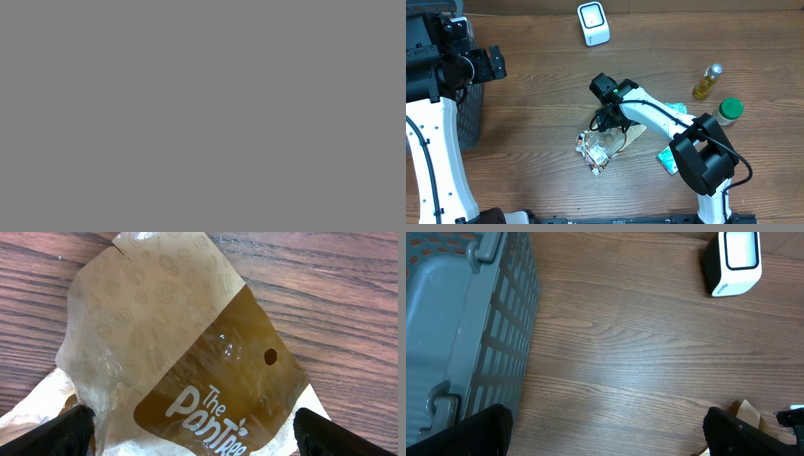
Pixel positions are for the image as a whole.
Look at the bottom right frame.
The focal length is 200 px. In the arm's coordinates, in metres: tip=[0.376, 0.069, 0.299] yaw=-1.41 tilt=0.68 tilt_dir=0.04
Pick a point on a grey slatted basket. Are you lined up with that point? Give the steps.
Grey slatted basket: at (499, 325)
Where the gripper would land, going straight down: (589, 395)
Error right in the picture ≈ -0.096 m
Error up in the picture ≈ 0.073 m
Picture right, in the arm's axes = (cos(yaw), sin(yaw)) = (cos(-1.41), sin(-1.41)) = (0.160, -0.987)
Picture up, in the arm's axes = (-sin(yaw), cos(yaw)) = (0.987, 0.160)
Move = error right · picture right + error up · picture up = -0.096 · (0.160, -0.987) + 0.073 · (0.987, 0.160) = (0.057, 0.106) m
New position = tip + move = (0.376, 0.069) + (0.057, 0.106) = (0.433, 0.175) m
Length of the move = √(0.057² + 0.106²) = 0.120 m
Lined up (within 0.02 m)? 0.120 ≥ 0.02, so no
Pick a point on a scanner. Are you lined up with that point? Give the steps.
Scanner: at (732, 260)
Where the gripper would land, going straight down: (589, 395)
Error right in the picture ≈ 0.269 m
Error up in the picture ≈ 0.260 m
Picture right, in the arm's axes = (cos(yaw), sin(yaw)) = (cos(-1.41), sin(-1.41)) = (0.160, -0.987)
Picture up, in the arm's axes = (-sin(yaw), cos(yaw)) = (0.987, 0.160)
Move = error right · picture right + error up · picture up = 0.269 · (0.160, -0.987) + 0.260 · (0.987, 0.160) = (0.300, -0.224) m
New position = tip + move = (0.376, 0.069) + (0.300, -0.224) = (0.676, -0.155) m
Length of the move = √(0.300² + (-0.224)²) = 0.374 m
Lined up (within 0.02 m)? 0.374 ≥ 0.02, so no
